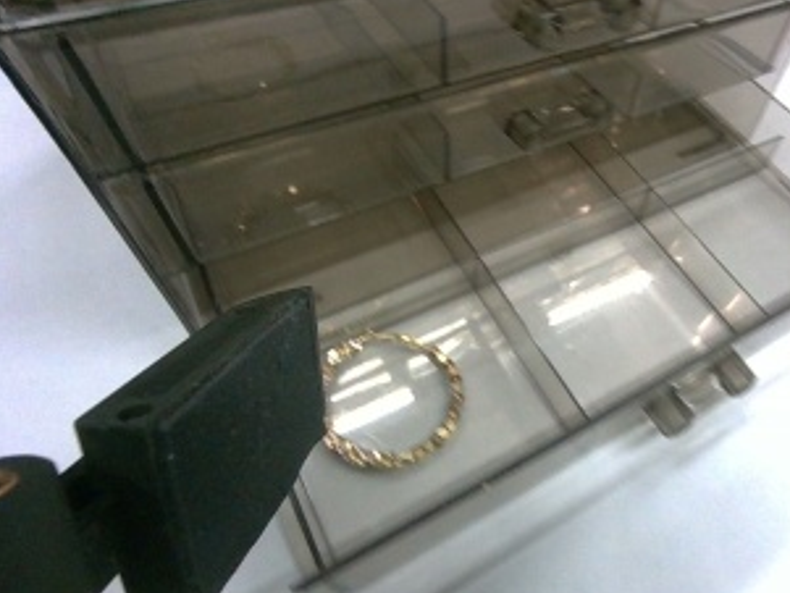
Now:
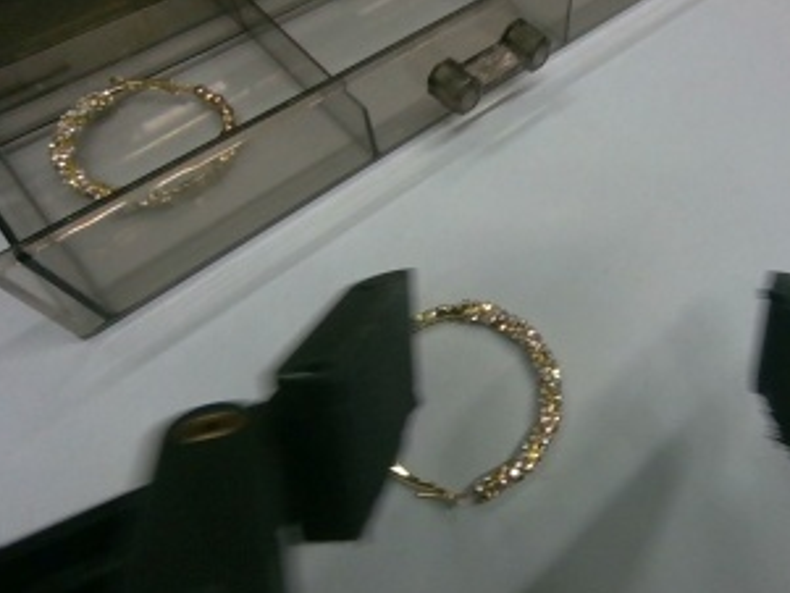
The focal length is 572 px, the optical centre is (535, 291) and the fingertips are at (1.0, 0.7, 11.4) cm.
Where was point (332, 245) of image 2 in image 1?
[538, 543]
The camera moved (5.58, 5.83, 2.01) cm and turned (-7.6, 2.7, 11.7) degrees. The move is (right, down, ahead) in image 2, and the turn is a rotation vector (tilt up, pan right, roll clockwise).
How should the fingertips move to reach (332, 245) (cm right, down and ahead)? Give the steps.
Match in image 1: (538, 543)
Lens distortion: small
With the camera's turn undone = (538, 543) rotated by (7.6, -2.7, -11.7) degrees = (553, 454)
Shift in x = 553 - 332 = 221 px
Pixels from centre = 553 - 535 = 18 px
Depth = (focal length * move right - pixels from centre * move ahead) / shift = (572 * 5.58 - 18 * 2.01) / 221 = (3191.76 - 36.18) / 221 = 3155.58 / 221 = 14.3 cm
Right of the camera = (x - centre x) * depth / focal length = (332 - 535) * 14.3 / 572 = -5.1 cm
Down from the camera = (y - centre y) * depth / focal length = (245 - 291) * 14.3 / 572 = -1.2 cm
Offset = (right, down, depth) - fingertips = (-5.1, -1.2, 14.3) - (1.0, 0.7, 11.4) = (-6.1, -1.9, 2.9) cm
Between the fingers? no
